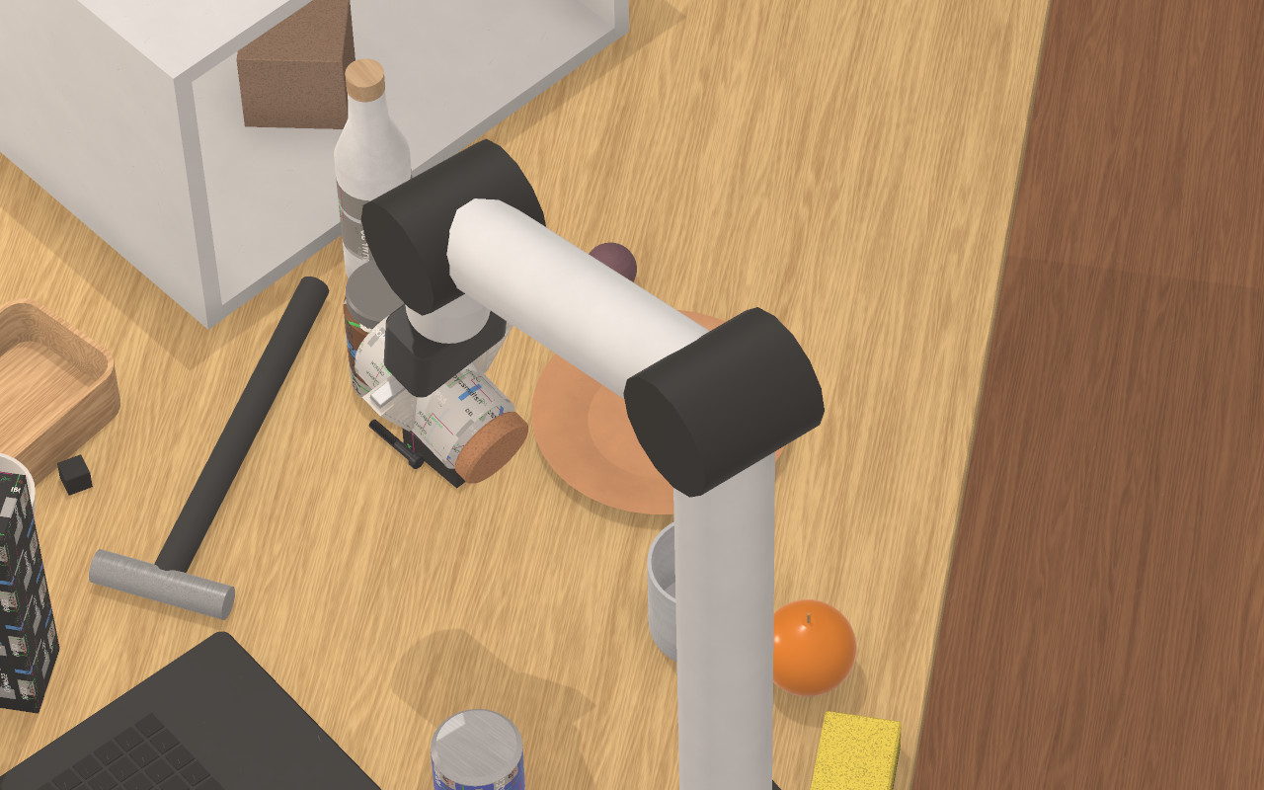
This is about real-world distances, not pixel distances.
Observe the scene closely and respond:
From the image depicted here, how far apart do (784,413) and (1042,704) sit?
1576 mm

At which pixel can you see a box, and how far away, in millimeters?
[299,69], 3686 millimeters

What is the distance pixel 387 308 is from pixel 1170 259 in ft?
4.485

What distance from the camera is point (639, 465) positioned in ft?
11.594

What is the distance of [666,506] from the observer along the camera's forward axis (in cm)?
349.6

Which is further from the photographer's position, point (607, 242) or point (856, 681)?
point (607, 242)

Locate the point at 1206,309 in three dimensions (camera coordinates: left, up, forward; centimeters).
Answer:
(-58.4, 8.7, 460.0)

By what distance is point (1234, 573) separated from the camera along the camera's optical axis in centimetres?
439.3

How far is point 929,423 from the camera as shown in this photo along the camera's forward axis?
140.19 inches

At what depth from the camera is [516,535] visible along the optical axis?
137.73 inches

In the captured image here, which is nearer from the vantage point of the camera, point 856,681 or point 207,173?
point 856,681

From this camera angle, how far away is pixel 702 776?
3078mm

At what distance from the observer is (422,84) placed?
3771 millimetres

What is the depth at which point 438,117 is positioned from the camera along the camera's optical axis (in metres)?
3.748

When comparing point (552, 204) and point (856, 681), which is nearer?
point (856, 681)

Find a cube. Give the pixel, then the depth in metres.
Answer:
[74,475], 3.516 metres

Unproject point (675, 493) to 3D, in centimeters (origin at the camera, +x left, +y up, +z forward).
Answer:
(-2.8, -6.2, 286.2)

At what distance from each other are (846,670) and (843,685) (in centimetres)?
3.9

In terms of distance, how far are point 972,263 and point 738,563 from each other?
0.834 m
